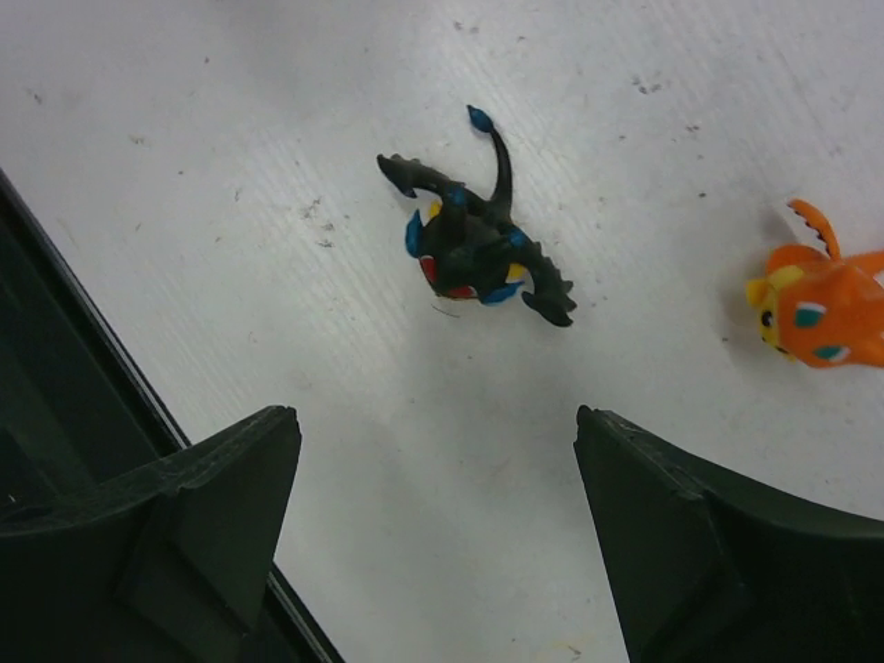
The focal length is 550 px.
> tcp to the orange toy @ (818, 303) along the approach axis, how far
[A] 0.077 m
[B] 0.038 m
[B] 0.038 m
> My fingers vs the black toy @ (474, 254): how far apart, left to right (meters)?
Right by 0.015 m
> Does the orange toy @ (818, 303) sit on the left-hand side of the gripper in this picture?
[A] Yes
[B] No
[B] No
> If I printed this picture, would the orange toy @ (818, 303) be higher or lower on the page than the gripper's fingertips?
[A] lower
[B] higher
[B] higher
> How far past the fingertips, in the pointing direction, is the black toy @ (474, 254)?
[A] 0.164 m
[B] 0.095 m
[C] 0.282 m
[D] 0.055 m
[D] 0.055 m
